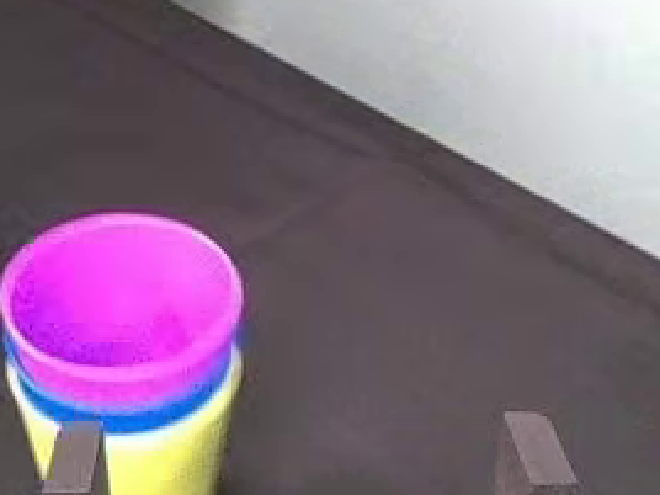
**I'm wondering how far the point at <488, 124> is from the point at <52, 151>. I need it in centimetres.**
45.2

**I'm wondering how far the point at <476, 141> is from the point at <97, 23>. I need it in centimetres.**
37.9

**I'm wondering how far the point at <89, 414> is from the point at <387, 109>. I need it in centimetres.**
71.6

